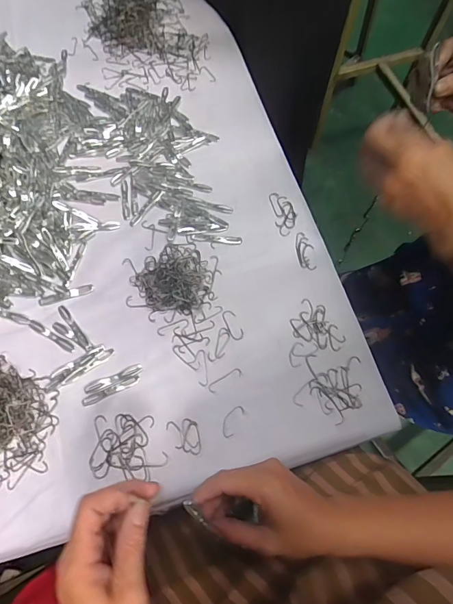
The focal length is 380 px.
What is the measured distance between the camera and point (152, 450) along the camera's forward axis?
1.405 feet

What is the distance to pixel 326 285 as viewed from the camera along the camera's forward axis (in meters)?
0.50

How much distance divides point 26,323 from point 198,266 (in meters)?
0.23

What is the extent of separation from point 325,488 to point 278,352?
0.18 m

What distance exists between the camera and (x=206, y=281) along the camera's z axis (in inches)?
19.99

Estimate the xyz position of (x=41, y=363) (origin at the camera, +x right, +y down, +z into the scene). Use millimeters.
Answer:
(-225, 75, 464)

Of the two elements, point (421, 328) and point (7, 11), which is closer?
point (421, 328)

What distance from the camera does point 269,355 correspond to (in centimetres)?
47.1

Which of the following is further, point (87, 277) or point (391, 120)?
point (87, 277)

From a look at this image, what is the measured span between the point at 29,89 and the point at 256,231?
44.1 centimetres

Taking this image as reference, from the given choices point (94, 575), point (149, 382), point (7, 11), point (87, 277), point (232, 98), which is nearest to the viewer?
point (94, 575)

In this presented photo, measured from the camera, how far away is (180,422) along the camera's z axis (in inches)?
17.31

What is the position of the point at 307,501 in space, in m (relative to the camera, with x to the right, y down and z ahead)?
(0.068, 0.168, 0.321)

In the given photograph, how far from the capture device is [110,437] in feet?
1.42

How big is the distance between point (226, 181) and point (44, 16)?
1.678 feet

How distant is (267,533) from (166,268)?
31.9 centimetres

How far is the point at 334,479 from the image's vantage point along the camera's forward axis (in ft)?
1.57

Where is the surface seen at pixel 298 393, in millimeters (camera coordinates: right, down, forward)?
(86, 109, 455)

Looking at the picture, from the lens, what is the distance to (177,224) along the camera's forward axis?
0.54m

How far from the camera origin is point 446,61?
39.1 cm

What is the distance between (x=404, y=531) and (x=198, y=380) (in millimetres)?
250

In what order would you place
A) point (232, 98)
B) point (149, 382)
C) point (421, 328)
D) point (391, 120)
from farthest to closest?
point (232, 98) > point (421, 328) > point (149, 382) > point (391, 120)

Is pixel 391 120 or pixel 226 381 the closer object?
pixel 391 120
